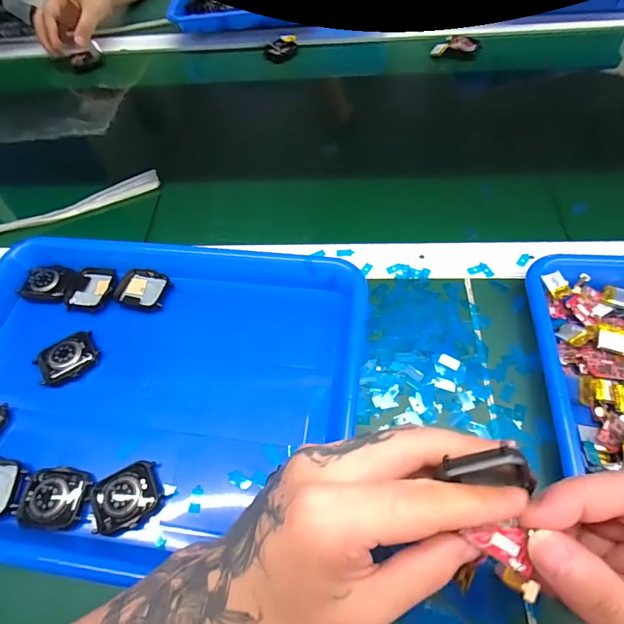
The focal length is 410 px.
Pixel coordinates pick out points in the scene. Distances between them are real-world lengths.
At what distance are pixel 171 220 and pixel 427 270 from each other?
0.873 feet

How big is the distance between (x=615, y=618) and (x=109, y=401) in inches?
12.81

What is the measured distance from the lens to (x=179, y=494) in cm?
28.4

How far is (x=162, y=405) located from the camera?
0.320 meters

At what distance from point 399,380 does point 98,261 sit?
0.968 ft

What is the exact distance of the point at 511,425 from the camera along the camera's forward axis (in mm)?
298

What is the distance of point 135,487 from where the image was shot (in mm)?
276

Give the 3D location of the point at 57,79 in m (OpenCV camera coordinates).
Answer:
(-0.427, -0.390, 0.688)

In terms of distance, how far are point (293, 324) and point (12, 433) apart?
0.232 metres

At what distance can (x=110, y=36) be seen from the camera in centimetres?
60.9

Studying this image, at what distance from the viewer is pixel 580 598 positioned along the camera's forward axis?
15.2cm

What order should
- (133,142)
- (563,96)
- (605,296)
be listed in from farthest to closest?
(563,96) > (133,142) > (605,296)

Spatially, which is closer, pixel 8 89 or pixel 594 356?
pixel 594 356

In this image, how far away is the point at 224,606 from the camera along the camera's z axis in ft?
0.541

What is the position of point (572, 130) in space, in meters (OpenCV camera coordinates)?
(1.063, -0.741, 1.673)

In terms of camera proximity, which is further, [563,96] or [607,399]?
[563,96]

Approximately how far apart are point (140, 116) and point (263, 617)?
1.253 metres

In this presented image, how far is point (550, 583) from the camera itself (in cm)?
15.9

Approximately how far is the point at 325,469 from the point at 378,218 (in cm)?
34.2

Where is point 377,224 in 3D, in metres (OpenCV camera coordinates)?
(0.074, -0.097, 0.457)

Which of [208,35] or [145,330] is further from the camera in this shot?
[208,35]

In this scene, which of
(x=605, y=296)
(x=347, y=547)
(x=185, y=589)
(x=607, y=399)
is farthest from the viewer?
(x=605, y=296)

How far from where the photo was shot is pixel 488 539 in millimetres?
169
